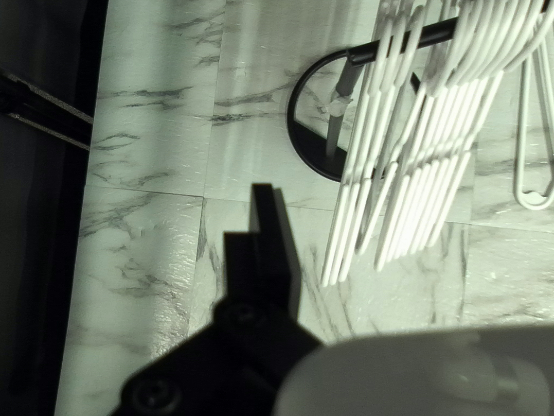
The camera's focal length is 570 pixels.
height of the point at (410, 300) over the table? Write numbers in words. zero centimetres
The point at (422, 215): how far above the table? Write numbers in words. twenty-three centimetres
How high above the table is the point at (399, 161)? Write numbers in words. twenty-six centimetres
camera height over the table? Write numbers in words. sixty-eight centimetres
